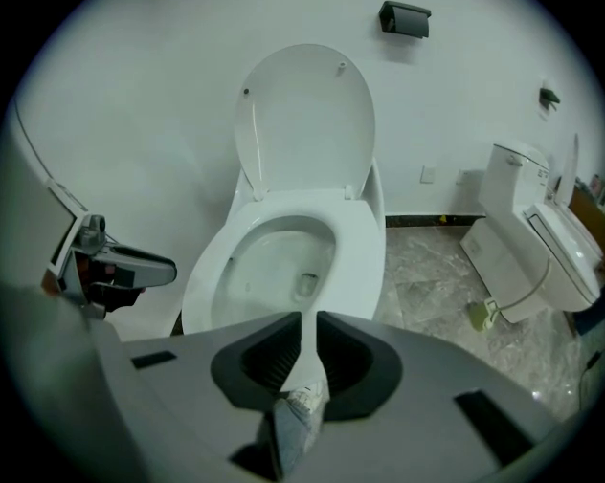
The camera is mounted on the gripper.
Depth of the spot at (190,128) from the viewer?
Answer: 54.2 cm
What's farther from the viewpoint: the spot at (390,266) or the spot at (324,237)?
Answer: the spot at (390,266)
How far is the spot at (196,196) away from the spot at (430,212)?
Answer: 140.3 cm
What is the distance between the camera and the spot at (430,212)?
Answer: 70.1 cm
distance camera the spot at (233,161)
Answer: 67.7 cm
